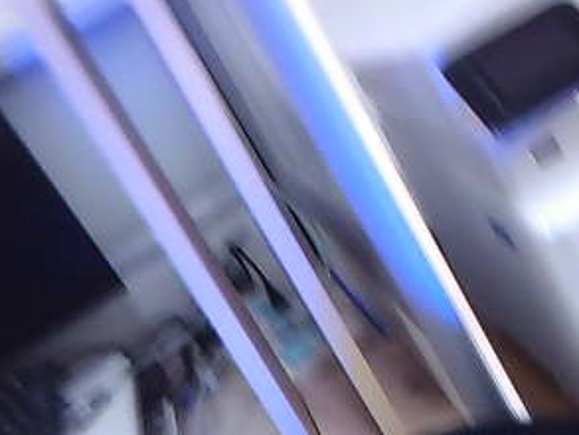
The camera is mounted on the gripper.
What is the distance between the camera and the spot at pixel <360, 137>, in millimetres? 499 millimetres
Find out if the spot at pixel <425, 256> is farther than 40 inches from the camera no
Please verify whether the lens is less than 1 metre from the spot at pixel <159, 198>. yes
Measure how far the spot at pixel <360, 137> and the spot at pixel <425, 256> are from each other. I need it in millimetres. 82 millimetres
